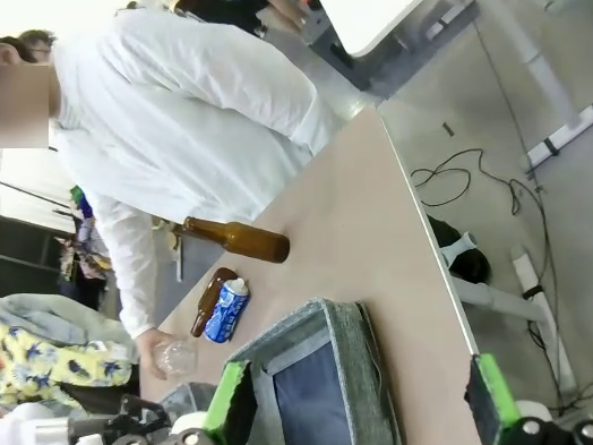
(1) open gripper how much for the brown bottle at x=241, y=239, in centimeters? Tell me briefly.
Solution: The estimated width of the brown bottle at x=241, y=239 is 5.0cm.
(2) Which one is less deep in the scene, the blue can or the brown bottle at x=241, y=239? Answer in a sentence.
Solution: Looking at the blue can and the brown bottle at x=241, y=239, what sits nearer the lens is the brown bottle.
